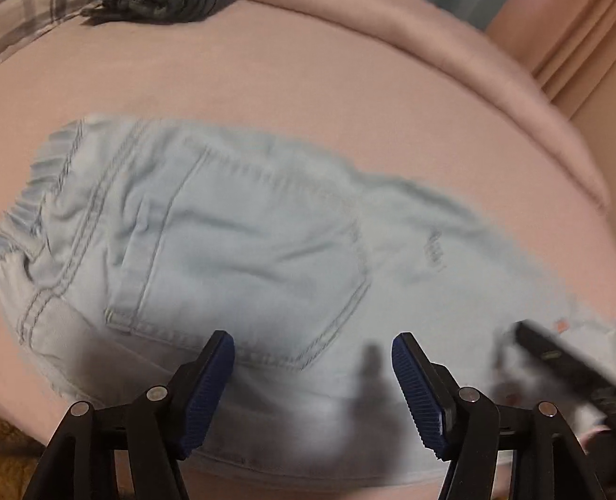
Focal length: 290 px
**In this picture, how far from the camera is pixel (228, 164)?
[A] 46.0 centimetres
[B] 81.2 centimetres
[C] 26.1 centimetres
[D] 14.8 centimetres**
D

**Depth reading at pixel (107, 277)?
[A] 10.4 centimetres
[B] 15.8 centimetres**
A

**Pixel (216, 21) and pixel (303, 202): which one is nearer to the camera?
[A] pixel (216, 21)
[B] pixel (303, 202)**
B

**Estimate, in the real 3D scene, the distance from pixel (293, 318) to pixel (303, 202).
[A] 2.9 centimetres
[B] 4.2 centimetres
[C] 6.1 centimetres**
C

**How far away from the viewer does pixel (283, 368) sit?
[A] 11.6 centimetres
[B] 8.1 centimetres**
A

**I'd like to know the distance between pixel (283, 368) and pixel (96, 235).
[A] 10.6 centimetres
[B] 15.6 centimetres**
A

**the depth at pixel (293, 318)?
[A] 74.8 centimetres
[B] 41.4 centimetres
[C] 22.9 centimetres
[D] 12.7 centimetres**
D

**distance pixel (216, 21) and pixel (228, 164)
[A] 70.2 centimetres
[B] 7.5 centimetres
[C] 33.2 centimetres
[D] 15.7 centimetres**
C

